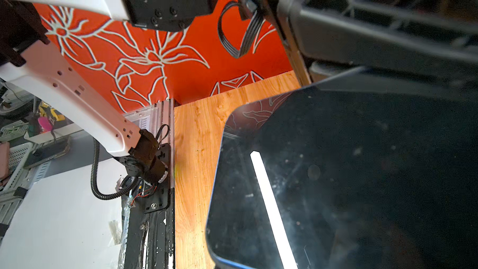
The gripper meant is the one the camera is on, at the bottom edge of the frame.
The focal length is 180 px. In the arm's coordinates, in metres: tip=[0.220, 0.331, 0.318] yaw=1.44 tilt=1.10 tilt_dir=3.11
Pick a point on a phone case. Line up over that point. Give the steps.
Phone case: at (231, 264)
Where the gripper would land: (229, 255)
Offset right in the picture ≈ 0.007 m
Offset up in the picture ≈ -0.007 m
Picture right, in the arm's axes = (cos(yaw), sin(yaw)) = (cos(1.44), sin(1.44)) = (0.130, 0.991)
Picture up, in the arm's axes = (-sin(yaw), cos(yaw)) = (-0.991, 0.130)
Move = offset right × picture right + offset up × picture up = 0.007 × (0.130, 0.991) + (-0.007) × (-0.991, 0.130) = (0.008, 0.006) m
Goal = tip + move = (0.220, 0.331) + (0.008, 0.006) = (0.228, 0.337) m
Distance to move = √(0.008² + 0.006²) = 0.010 m
Lined up already (within 0.02 m)? 0.010 < 0.02, so yes
